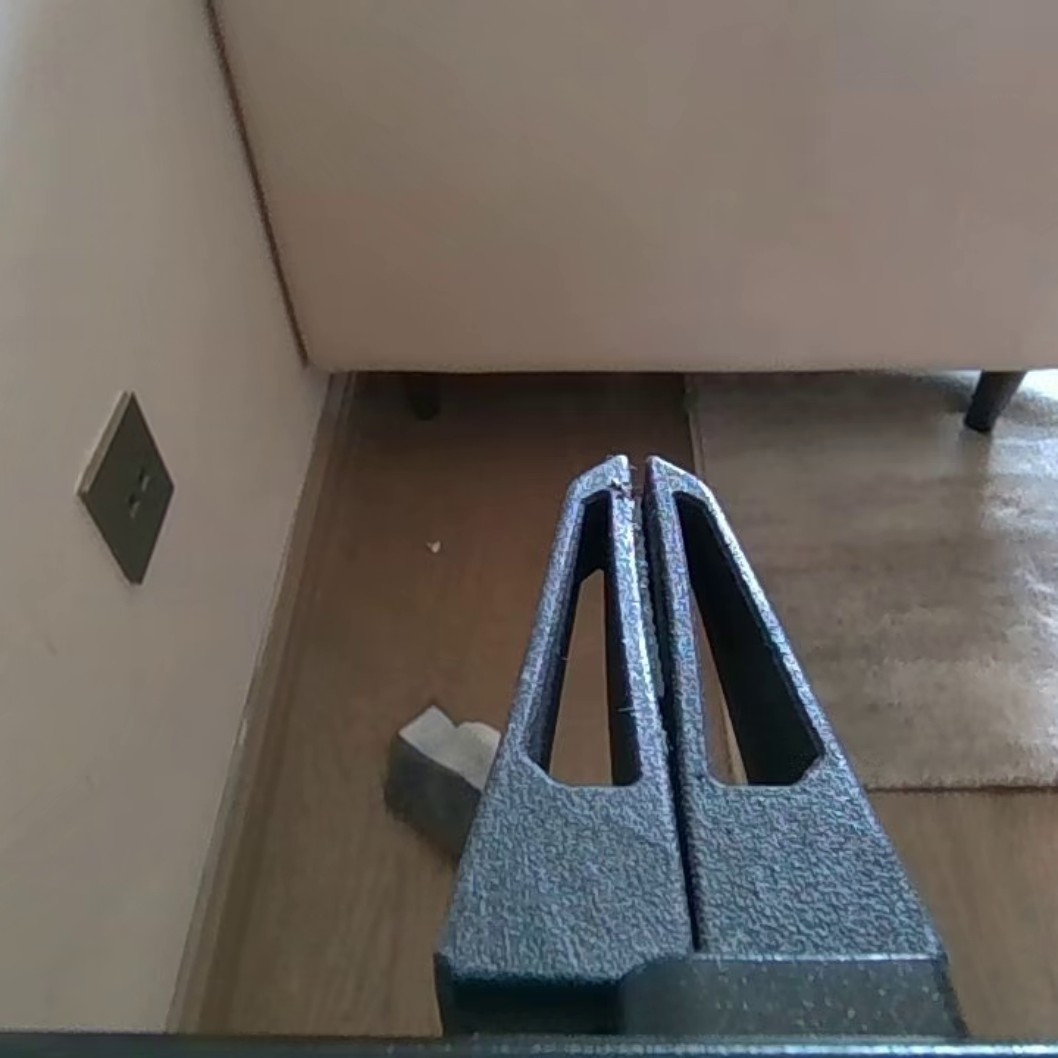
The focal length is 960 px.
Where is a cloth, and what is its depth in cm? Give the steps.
Location: (441, 761)
Endpoints: (413, 831), (453, 721)
Span in pixels = √((453 − 413)² + (831 − 721)²) = 117 px
Real span ≈ 10.3 cm
Distance from the camera = focal length × real span / span in pixels = 960 × 10.3 / 117 = 84.5 cm
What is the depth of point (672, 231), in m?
0.84
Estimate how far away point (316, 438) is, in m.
1.01
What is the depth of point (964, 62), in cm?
72.7
